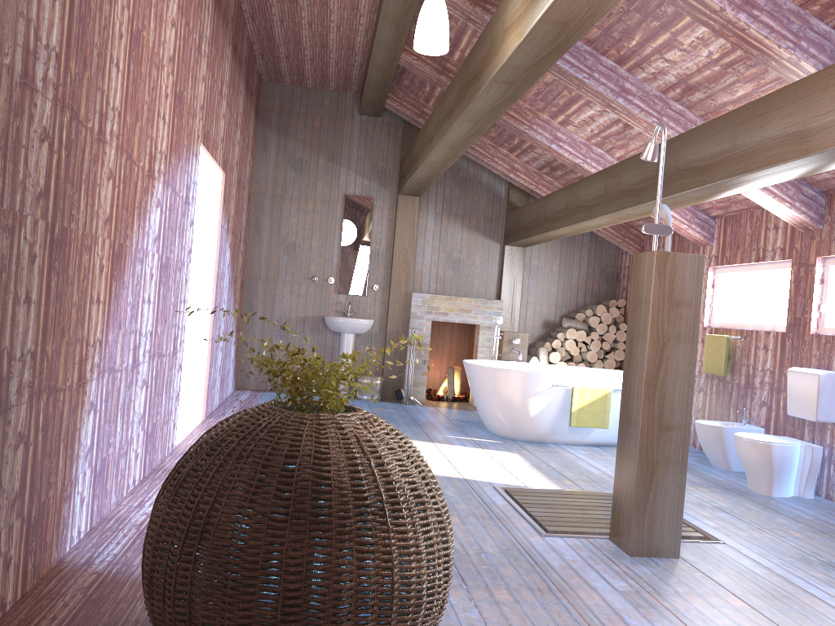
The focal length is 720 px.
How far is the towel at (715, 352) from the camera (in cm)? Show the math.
Endpoints: (717, 334), (714, 374)
True size ≈ 36.4 cm
Size in pixels = √((717 - 714)² + (374 - 334)²) = 40 px
Depth = focal length × true size / size in pixels = 720 × 36.4 / 40 = 655.2 cm
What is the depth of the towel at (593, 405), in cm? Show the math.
Endpoints: (571, 407), (610, 407)
True size ≈ 34.5 cm
Size in pixels = 610 - 571 = 39 px
Depth = focal length × true size / size in pixels = 720 × 34.5 / 39 = 636.9 cm
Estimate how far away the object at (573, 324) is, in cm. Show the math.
Endpoints: (561, 321), (588, 326)
True size ≈ 32.6 cm
Size in pixels = √((588 - 561)² + (326 - 321)²) = 27 px
Depth = focal length × true size / size in pixels = 720 × 32.6 / 27 = 869.3 cm
